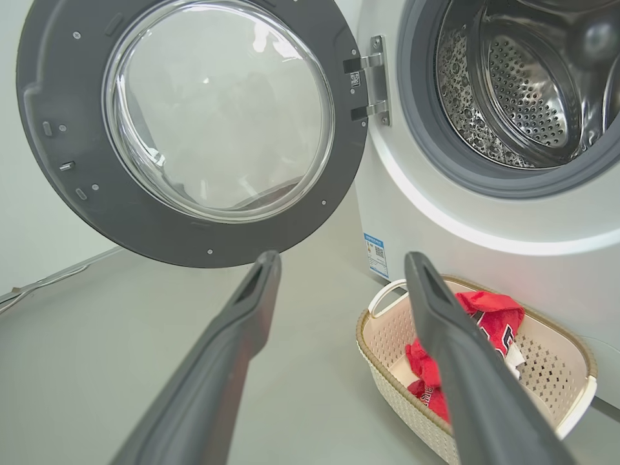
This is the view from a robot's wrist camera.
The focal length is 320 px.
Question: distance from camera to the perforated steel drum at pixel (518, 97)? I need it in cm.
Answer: 52.8 centimeters

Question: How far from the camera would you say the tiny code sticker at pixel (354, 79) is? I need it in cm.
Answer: 49.9 centimeters

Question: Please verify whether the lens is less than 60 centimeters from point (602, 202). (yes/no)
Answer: Yes

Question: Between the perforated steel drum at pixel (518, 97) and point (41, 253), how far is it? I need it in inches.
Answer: 51.9 inches

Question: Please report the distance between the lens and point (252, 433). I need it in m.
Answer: 0.512 meters

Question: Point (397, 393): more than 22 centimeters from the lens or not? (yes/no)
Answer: Yes

